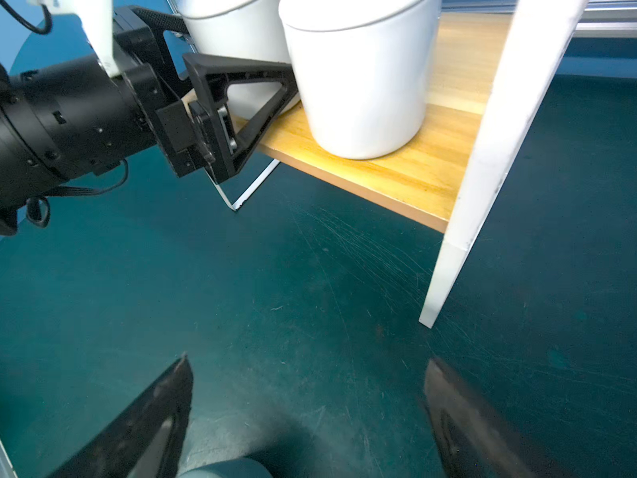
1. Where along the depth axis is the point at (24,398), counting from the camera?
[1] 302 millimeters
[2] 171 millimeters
[1] 302 millimeters
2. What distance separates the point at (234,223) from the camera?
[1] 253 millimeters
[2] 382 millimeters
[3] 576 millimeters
[2] 382 millimeters
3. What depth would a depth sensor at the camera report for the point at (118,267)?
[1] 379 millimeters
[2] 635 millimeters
[1] 379 millimeters
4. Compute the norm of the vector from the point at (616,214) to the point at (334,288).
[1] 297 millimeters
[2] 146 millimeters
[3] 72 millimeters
[1] 297 millimeters
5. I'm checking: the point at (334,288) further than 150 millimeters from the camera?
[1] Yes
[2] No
[1] Yes
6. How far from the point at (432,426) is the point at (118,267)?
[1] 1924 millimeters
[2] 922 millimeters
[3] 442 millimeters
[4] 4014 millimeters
[3] 442 millimeters
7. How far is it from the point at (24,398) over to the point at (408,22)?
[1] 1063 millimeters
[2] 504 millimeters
[2] 504 millimeters
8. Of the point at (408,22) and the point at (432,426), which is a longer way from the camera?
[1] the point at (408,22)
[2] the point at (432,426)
[1] the point at (408,22)
